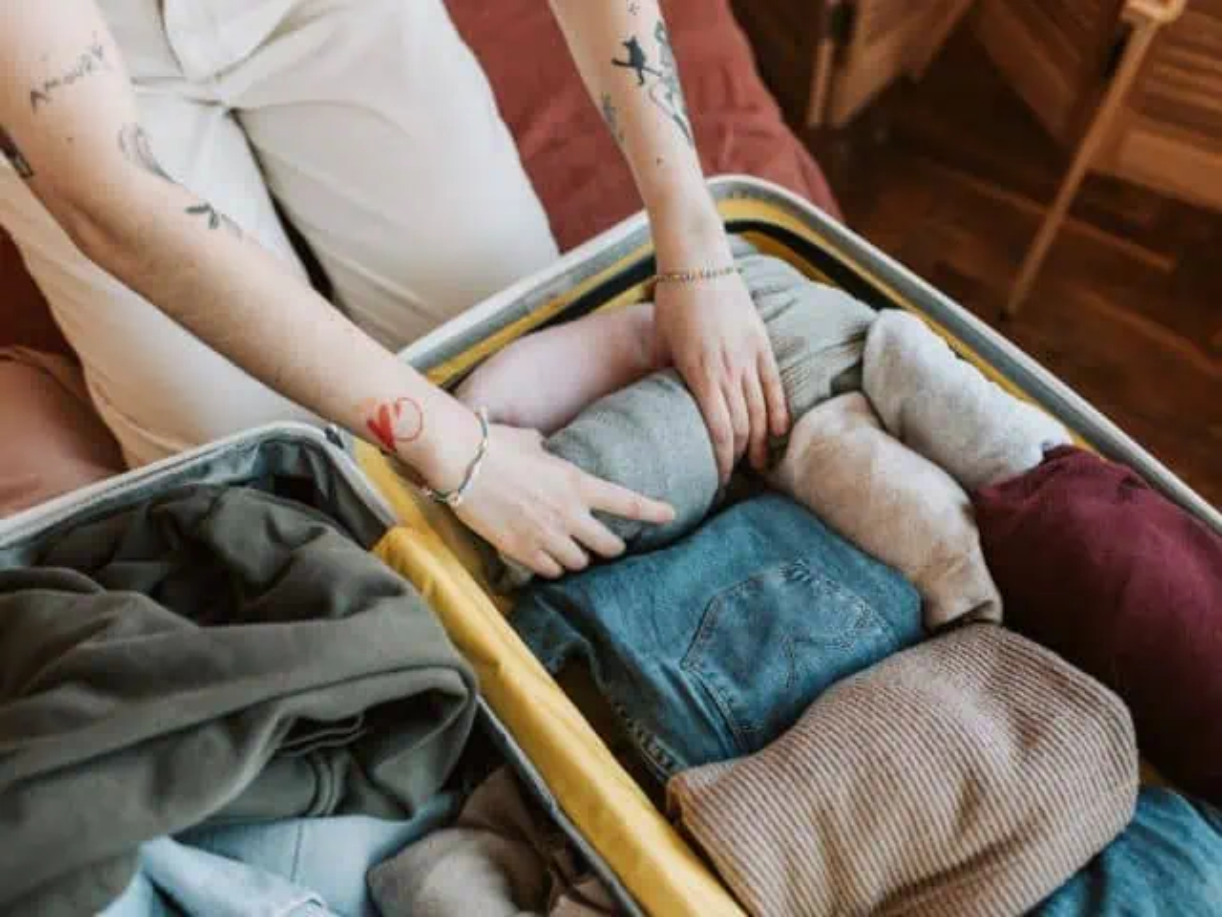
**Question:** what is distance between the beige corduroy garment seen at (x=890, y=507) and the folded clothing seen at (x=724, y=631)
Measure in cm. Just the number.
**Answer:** 12.4

